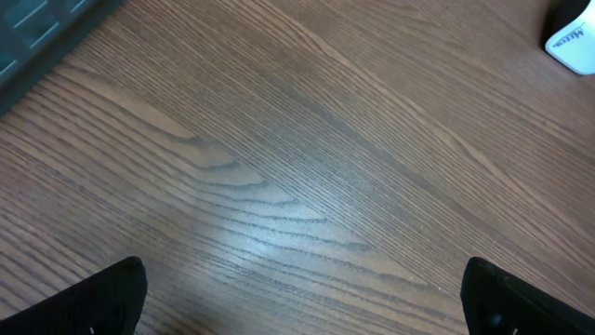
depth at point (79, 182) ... 22 cm
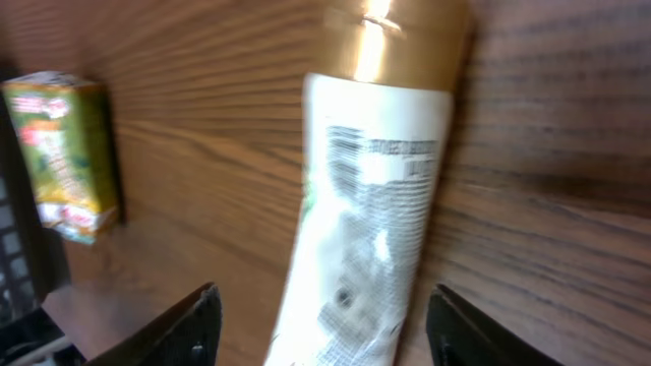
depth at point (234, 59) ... 19 cm
